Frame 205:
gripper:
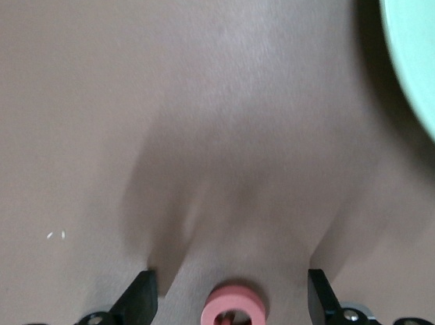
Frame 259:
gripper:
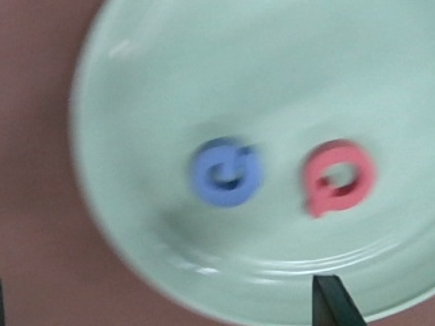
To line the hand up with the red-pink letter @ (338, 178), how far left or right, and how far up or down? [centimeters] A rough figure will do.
It needs 8 cm right and 1 cm up.
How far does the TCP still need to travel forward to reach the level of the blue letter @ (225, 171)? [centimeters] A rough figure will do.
It's 7 cm.
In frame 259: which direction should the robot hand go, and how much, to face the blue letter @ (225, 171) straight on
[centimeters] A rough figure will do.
Go 3 cm right and 2 cm up.
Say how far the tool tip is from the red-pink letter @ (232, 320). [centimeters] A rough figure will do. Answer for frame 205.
Roughly 2 cm.
